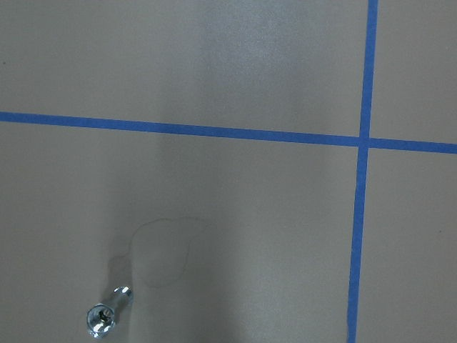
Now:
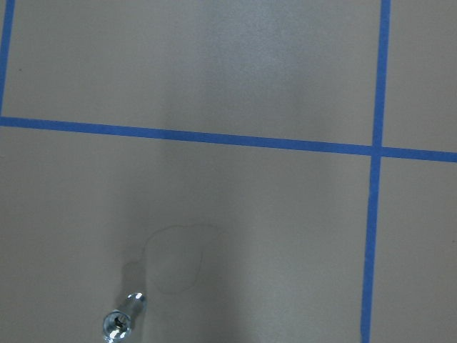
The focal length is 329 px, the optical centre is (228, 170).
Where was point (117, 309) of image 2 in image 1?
[101, 302]
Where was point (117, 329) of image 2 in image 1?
[101, 322]
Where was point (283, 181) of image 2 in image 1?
[270, 173]
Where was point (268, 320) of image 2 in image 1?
[256, 313]
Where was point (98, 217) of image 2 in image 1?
[83, 210]
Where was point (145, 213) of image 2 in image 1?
[131, 206]
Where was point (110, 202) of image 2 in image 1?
[96, 195]
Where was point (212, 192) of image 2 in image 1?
[199, 185]
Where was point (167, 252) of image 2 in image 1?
[154, 245]
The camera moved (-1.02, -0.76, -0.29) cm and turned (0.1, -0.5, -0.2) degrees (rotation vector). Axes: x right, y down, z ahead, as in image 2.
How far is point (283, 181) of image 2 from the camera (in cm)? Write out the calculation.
Same point in image 1: (270, 173)
Lens distortion: small
Without the rotation = (270, 173) rotated by (-0.1, 0.5, 0.2) degrees = (273, 174)
Disparity in x = 273 - 283 = -10 px
Pixels from centre = 273 - 228 = 45 px
Depth = (focal length * move right - pixels from centre * move ahead) / disparity = (329 * (-1.02) - 45 * (-0.29)) / (-10) = (-335.58 - (-13.05)) / (-10) = -322.53 / (-10) = 32.3 cm
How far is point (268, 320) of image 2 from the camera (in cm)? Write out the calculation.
Same point in image 1: (256, 313)
Lens distortion: small
Without the rotation = (256, 313) rotated by (-0.1, 0.5, 0.2) degrees = (258, 314)
Disparity in x = 258 - 268 = -10 px
Pixels from centre = 258 - 228 = 30 px
Depth = (focal length * move right - pixels from centre * move ahead) / disparity = (329 * (-1.02) - 30 * (-0.29)) / (-10) = (-335.58 - (-8.7)) / (-10) = -326.88 / (-10) = 32.7 cm
